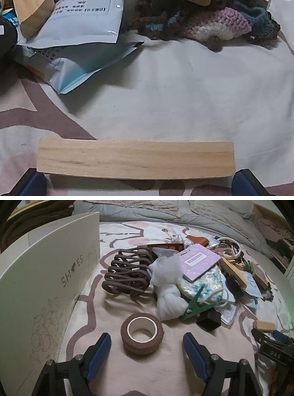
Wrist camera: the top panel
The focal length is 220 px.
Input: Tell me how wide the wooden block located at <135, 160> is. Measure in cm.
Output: 1.7 cm
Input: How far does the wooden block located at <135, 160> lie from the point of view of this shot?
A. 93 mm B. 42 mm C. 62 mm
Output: A
